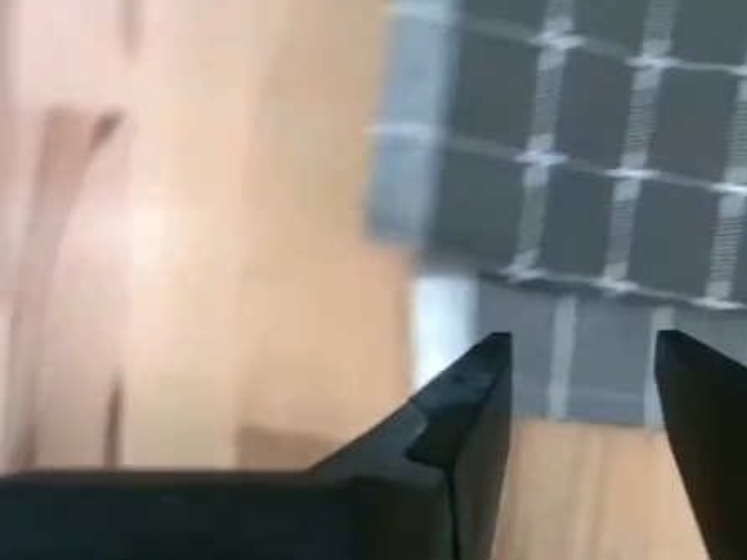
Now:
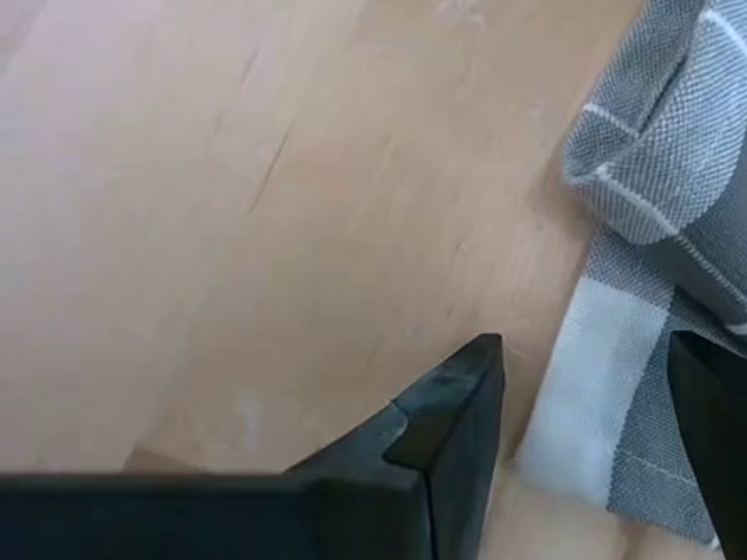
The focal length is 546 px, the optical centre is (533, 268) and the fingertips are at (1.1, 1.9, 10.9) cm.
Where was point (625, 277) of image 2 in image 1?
[432, 270]
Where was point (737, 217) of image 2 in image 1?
[457, 222]
